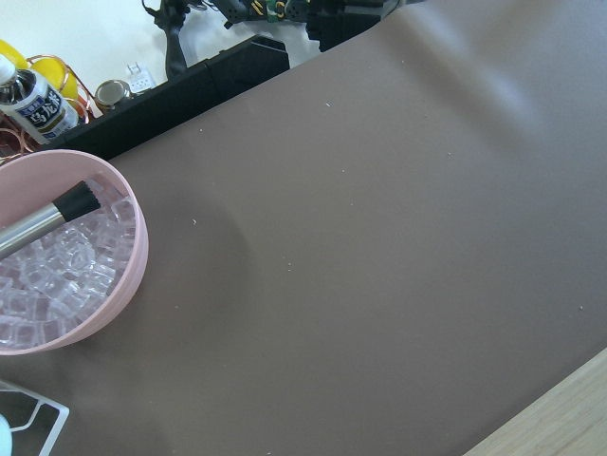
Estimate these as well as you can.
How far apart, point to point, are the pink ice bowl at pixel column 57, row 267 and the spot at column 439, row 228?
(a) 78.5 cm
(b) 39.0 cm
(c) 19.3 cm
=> (b) 39.0 cm
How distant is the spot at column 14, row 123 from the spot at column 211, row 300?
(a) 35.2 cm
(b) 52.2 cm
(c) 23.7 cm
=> (a) 35.2 cm
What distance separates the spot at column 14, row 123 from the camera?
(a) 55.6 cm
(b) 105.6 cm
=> (a) 55.6 cm
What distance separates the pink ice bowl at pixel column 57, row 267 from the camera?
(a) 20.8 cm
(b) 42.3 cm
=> (b) 42.3 cm
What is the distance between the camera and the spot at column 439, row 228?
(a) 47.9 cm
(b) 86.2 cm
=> (a) 47.9 cm
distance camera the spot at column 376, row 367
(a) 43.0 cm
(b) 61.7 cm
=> (a) 43.0 cm
